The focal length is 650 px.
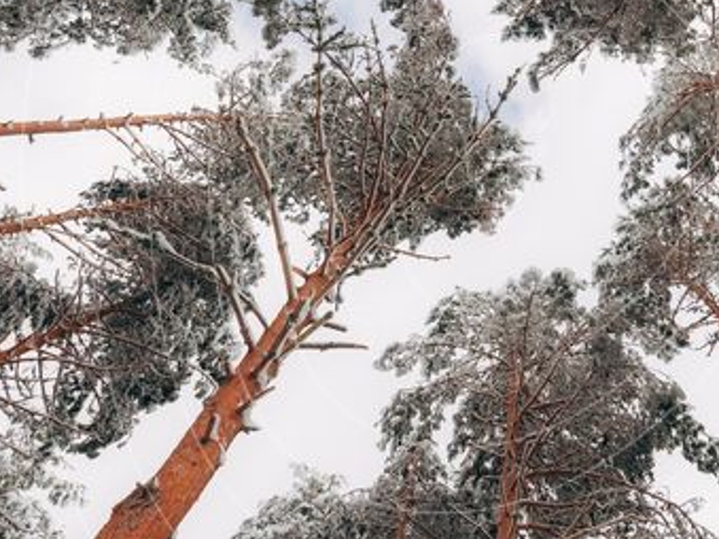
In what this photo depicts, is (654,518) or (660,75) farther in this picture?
(660,75)

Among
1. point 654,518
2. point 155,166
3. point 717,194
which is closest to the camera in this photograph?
point 654,518

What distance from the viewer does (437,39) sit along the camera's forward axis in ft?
25.6

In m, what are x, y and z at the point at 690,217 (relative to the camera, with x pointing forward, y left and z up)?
(7.87, -4.41, 0.68)

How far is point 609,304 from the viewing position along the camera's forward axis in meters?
8.40

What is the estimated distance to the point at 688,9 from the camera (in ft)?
23.2

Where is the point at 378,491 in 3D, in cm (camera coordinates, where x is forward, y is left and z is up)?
(928, -42, -296)

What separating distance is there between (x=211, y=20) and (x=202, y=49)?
79cm

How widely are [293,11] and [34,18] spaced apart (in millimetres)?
4053

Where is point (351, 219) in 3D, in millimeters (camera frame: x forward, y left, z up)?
(5785, -14, 442)

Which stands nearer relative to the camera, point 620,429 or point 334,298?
point 334,298

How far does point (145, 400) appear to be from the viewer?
10.1 meters

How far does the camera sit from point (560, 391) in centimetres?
845

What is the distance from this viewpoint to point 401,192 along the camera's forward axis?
4781mm

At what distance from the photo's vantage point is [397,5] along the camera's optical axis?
8485mm

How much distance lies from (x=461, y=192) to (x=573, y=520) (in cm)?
415

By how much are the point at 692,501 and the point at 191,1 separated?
8804 mm

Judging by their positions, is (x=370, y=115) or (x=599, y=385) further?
(x=599, y=385)

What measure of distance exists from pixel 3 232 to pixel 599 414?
7377 millimetres

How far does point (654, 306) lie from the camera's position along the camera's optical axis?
27.0 ft

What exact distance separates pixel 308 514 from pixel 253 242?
4356 millimetres

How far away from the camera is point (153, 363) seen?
9512 mm

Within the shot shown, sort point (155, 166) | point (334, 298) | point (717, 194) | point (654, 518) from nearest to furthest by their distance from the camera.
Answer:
point (334, 298)
point (654, 518)
point (717, 194)
point (155, 166)
